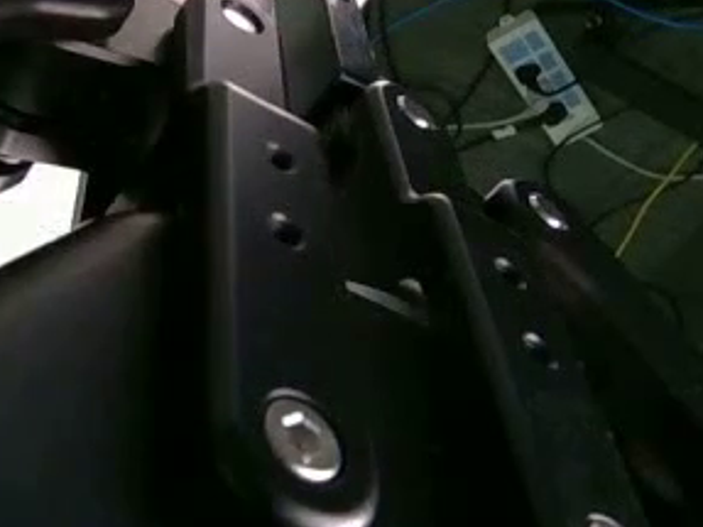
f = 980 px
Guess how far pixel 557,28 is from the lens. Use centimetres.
134.2 cm
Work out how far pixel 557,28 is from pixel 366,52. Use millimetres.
1260 mm
